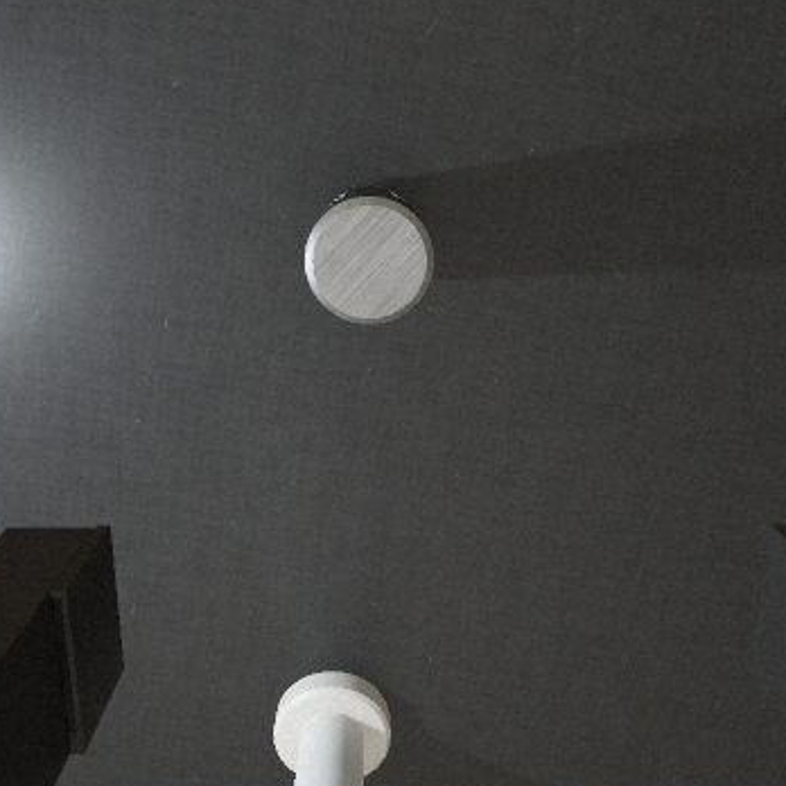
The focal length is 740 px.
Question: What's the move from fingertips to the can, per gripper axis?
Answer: 0.9 cm to the left, 0.6 cm up and 28.0 cm forward

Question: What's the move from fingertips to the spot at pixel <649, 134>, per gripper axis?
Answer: 17.1 cm to the right, 6.6 cm up and 40.2 cm forward

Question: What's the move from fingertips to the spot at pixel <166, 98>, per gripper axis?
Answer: 13.8 cm to the left, 8.9 cm up and 40.3 cm forward

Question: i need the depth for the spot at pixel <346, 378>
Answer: 51.9 cm

